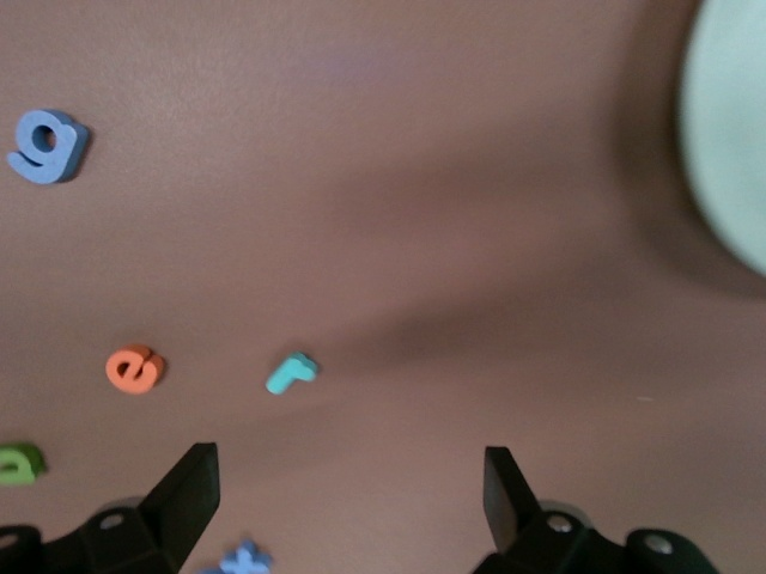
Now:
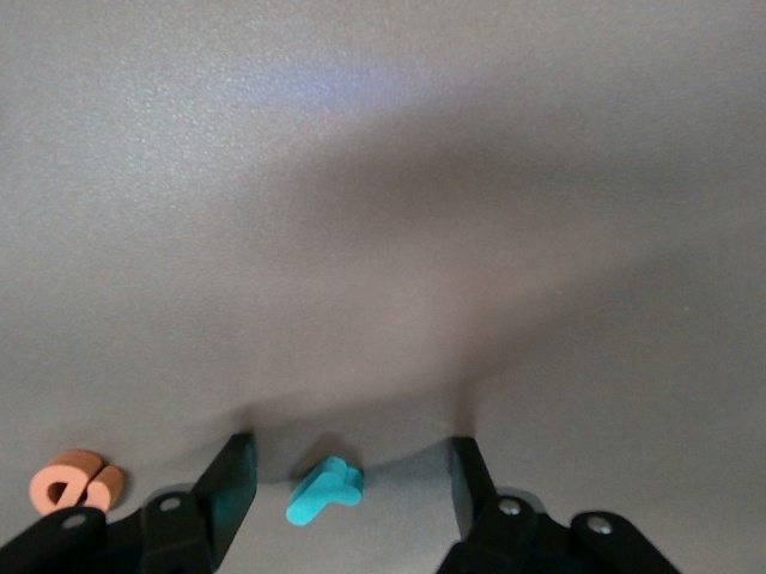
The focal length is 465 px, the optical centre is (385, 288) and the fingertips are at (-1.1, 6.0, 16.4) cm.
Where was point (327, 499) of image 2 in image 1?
[293, 377]
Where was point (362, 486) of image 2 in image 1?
[316, 369]
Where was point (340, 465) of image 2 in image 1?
[302, 356]
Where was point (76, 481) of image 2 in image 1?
[135, 361]
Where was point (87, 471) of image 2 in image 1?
[142, 355]
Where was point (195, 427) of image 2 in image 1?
[211, 331]
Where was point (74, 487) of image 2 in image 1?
[134, 365]
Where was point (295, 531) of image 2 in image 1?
[272, 395]
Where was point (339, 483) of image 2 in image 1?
[301, 365]
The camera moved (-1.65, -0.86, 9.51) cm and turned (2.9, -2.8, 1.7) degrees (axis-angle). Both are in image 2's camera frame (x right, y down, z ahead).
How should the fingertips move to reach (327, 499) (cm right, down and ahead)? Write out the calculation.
In image 1: (293, 377)
Lens distortion: small
Corrected for the turn = (293, 377) rotated by (-2.9, 2.8, -1.7) degrees = (319, 403)
Parallax in y = 403 - 499 = -96 px
Pixels from centre = 403 - 288 = 115 px
Depth = (focal length * move down - pixels from centre * move ahead) / parallax = (465 * (-0.86) - 115 * 9.51) / (-96) = (-399.9 - 1093.65) / (-96) = -1493.55 / (-96) = 15.6 cm
Right of the camera = (x - centre x) * depth / focal length = (327 - 385) * 15.6 / 465 = -1.9 cm
Down from the camera = (y - centre y) * depth / focal length = (499 - 288) * 15.6 / 465 = 7.1 cm
From the fingertips = (right, down, depth) - fingertips = (-1.9, 7.1, 15.6) - (-1.1, 6.0, 16.4) = (-0.8, 1.1, -0.8) cm
Between the fingers? yes
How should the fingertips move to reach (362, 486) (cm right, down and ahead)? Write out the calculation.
In image 1: (316, 369)
Lens distortion: small
Corrected for the turn = (316, 369) rotated by (-2.9, 2.8, -1.7) degrees = (341, 395)
Parallax in y = 395 - 486 = -91 px
Pixels from centre = 395 - 288 = 107 px
Depth = (focal length * move down - pixels from centre * move ahead) / parallax = (465 * (-0.86) - 107 * 9.51) / (-91) = (-399.9 - 1017.57) / (-91) = -1417.47 / (-91) = 15.6 cm
Right of the camera = (x - centre x) * depth / focal length = (362 - 385) * 15.6 / 465 = -0.8 cm
Down from the camera = (y - centre y) * depth / focal length = (486 - 288) * 15.6 / 465 = 6.6 cm
From the fingertips = (right, down, depth) - fingertips = (-0.8, 6.6, 15.6) - (-1.1, 6.0, 16.4) = (0.3, 0.6, -0.8) cm
Between the fingers? yes
